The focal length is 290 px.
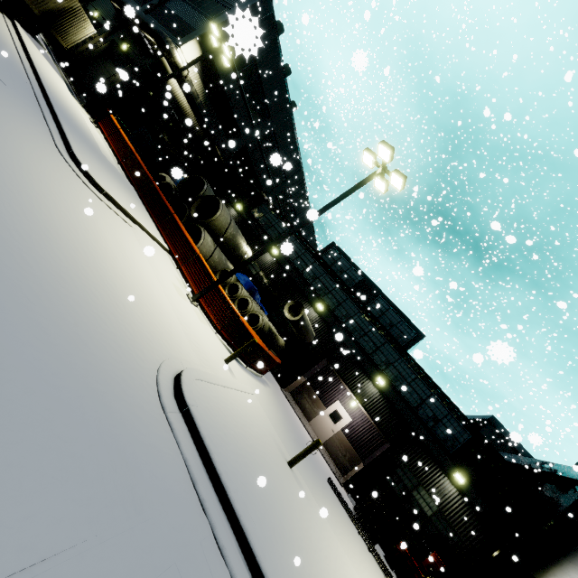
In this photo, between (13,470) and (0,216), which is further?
(0,216)

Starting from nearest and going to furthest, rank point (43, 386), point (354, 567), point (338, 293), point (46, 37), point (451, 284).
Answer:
point (43, 386) < point (451, 284) < point (354, 567) < point (338, 293) < point (46, 37)

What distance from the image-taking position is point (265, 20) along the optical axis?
70.3 ft

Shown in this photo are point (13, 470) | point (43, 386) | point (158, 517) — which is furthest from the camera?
point (158, 517)

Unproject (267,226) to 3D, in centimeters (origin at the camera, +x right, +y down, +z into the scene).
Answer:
(-179, -529, 2436)

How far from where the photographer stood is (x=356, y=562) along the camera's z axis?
9156 mm

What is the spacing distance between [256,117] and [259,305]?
18.7 meters

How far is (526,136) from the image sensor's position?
1248 centimetres

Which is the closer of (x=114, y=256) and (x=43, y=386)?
(x=43, y=386)

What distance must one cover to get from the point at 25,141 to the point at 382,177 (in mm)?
12208

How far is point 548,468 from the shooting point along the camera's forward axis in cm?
1703

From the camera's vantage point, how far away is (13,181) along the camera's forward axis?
536 centimetres

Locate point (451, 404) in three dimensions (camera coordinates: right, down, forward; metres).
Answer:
(9.21, 6.54, 16.42)

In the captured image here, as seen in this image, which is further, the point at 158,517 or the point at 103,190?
the point at 103,190

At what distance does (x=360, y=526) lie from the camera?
40.3 feet

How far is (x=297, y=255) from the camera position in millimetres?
22656

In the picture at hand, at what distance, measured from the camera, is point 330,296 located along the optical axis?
20734 mm

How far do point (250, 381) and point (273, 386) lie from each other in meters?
4.80

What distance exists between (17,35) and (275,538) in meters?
23.6

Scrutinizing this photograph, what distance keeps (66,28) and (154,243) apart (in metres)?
18.0

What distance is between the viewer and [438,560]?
13.3 m

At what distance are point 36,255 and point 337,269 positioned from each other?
21.9m

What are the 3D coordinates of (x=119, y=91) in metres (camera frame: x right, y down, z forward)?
(-8.62, -10.05, 14.72)
